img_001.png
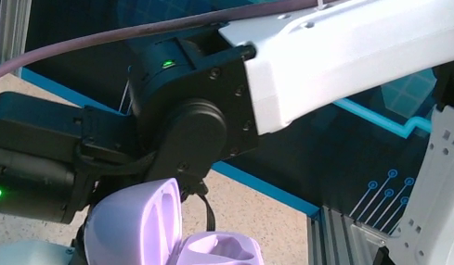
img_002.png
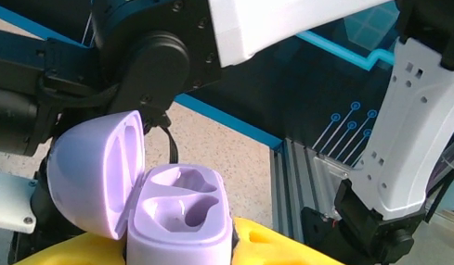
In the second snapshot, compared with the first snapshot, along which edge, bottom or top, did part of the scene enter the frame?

bottom

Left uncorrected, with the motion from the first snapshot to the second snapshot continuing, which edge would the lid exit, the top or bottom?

top

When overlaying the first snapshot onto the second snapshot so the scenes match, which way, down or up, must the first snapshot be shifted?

up

